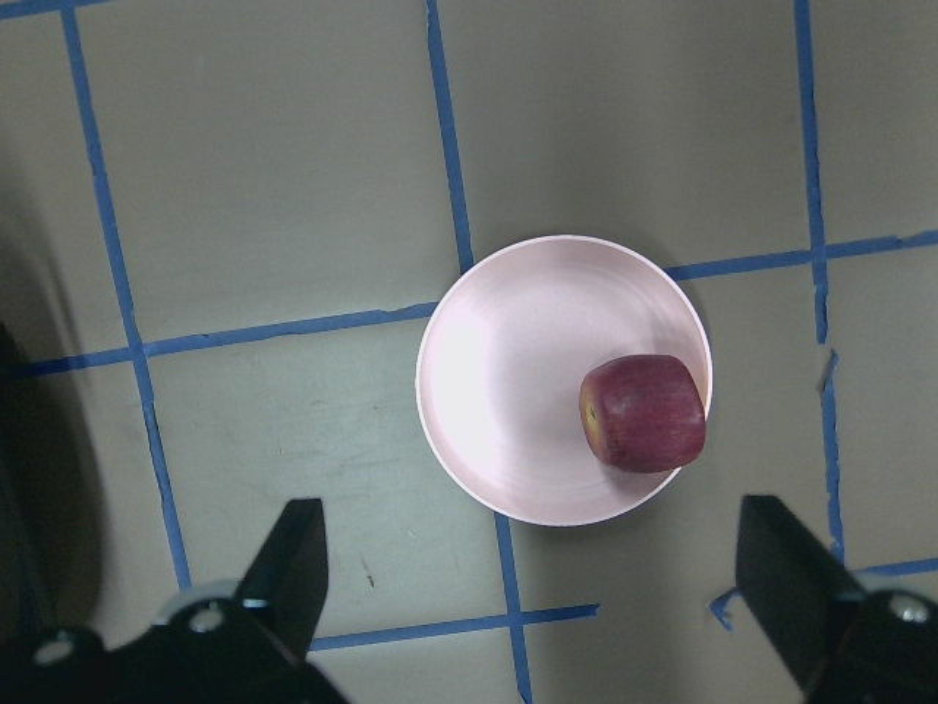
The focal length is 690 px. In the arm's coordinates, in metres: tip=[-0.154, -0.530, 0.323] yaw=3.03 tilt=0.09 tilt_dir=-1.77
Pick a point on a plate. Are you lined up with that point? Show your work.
Plate: pixel (499, 380)
Going straight down, the gripper lands at: (505, 353)
Gap right in the image: about -0.005 m
Gap up in the image: about -0.020 m
Image right, in the arm's axes = (cos(yaw), sin(yaw)) = (cos(3.03), sin(3.03)) = (-0.994, 0.111)
Image up, in the arm's axes = (-sin(yaw), cos(yaw)) = (-0.111, -0.994)
Move = gap right * image right + gap up * image up = -0.005 * (-0.994, 0.111) + (-0.020) * (-0.111, -0.994) = (0.007, 0.019) m
Goal = tip + move = (-0.154, -0.530) + (0.007, 0.019) = (-0.147, -0.511) m
Distance to move = sqrt(0.007^2 + 0.019^2) = 0.02025 m
Lined up (within 0.02 m)? 0.02025 >= 0.02, so no
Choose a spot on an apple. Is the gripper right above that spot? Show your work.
Apple: pixel (642, 414)
Going straight down, the gripper lands at: (505, 353)
Gap right in the image: about 0.080 m
Gap up in the image: about -0.029 m
Image right, in the arm's axes = (cos(yaw), sin(yaw)) = (cos(3.03), sin(3.03)) = (-0.994, 0.111)
Image up, in the arm's axes = (-sin(yaw), cos(yaw)) = (-0.111, -0.994)
Move = gap right * image right + gap up * image up = 0.080 * (-0.994, 0.111) + (-0.029) * (-0.111, -0.994) = (-0.076, 0.038) m
Goal = tip + move = (-0.154, -0.530) + (-0.076, 0.038) = (-0.230, -0.492) m
Distance to move = sqrt((-0.076)^2 + 0.038^2) = 0.085 m
Lined up (within 0.02 m)? 0.085 >= 0.02, so no
